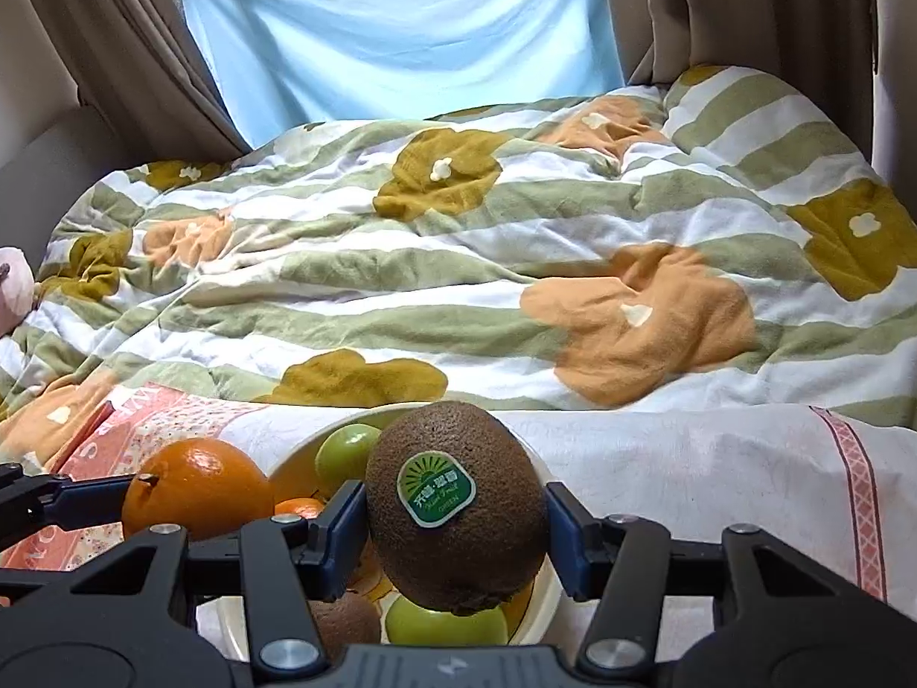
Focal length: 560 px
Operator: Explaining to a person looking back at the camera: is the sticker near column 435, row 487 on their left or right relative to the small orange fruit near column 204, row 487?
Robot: Left.
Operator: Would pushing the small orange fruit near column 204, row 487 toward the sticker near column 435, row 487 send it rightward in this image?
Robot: Yes.
